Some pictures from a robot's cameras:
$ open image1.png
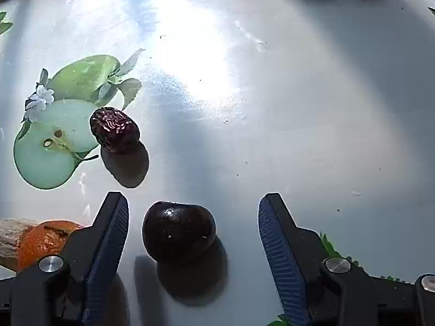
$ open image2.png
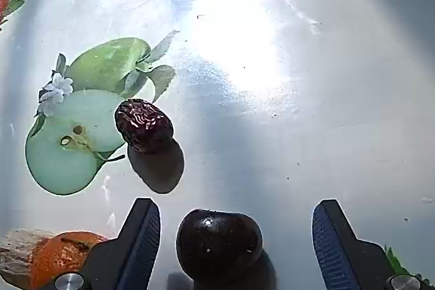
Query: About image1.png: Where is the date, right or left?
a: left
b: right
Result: a
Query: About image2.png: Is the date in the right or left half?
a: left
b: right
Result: a
